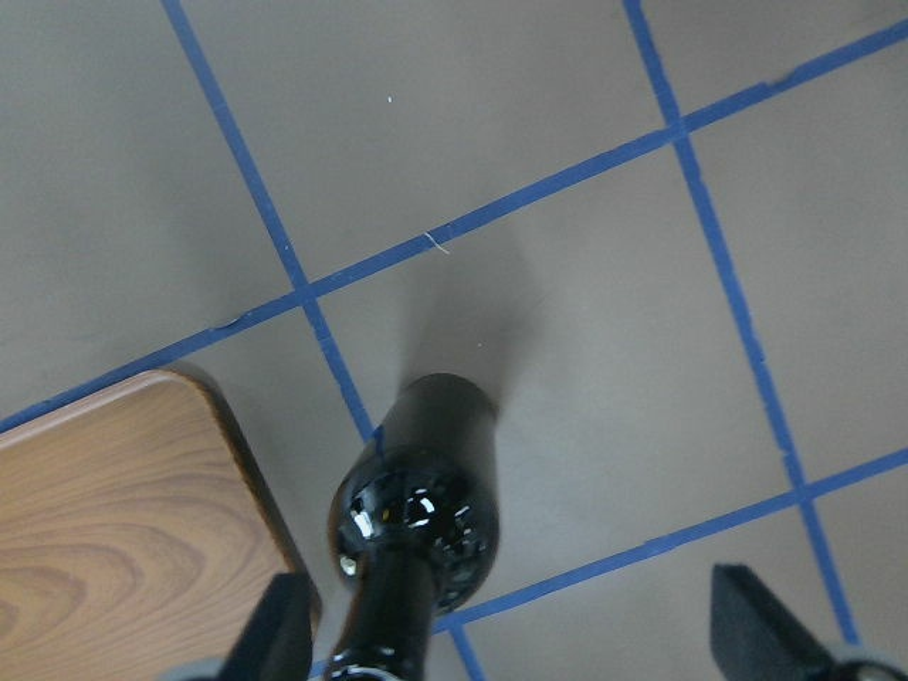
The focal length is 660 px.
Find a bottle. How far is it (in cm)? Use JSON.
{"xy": [414, 511], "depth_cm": 25.2}
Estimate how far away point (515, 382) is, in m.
0.413
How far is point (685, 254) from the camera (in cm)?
39.3
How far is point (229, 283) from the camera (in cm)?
41.1
